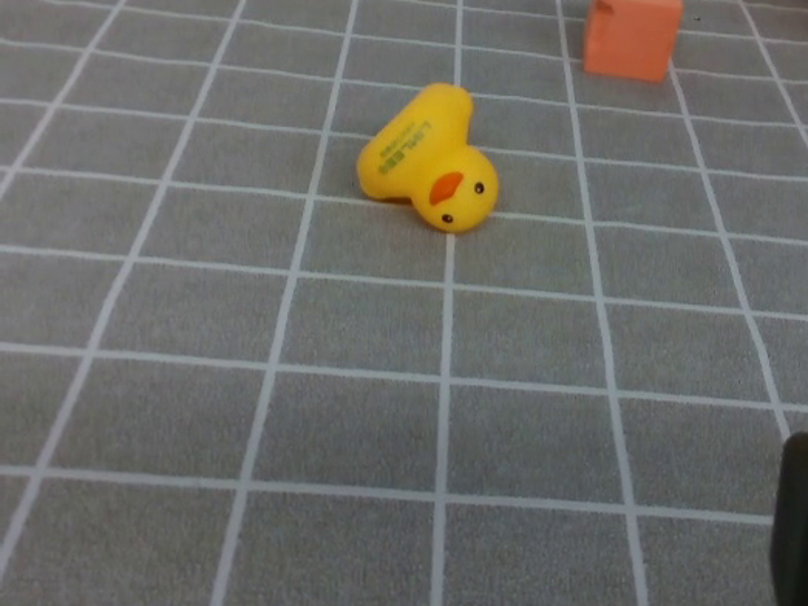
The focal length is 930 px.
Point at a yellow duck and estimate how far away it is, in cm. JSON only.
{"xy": [420, 160], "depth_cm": 29.1}
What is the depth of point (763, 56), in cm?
43.1
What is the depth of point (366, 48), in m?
0.393
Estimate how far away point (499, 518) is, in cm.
22.9
